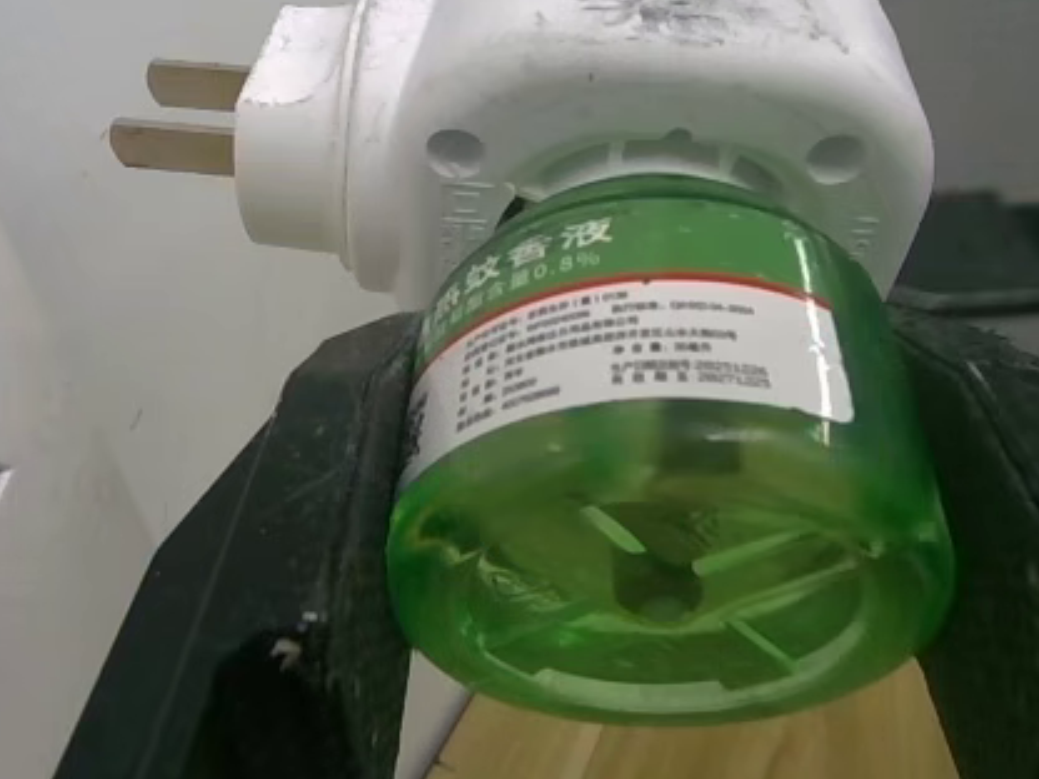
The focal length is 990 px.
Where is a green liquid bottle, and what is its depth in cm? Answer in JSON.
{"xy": [668, 518], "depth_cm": 6.5}
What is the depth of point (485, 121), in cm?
8.5
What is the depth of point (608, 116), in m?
0.085
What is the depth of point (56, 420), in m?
0.181
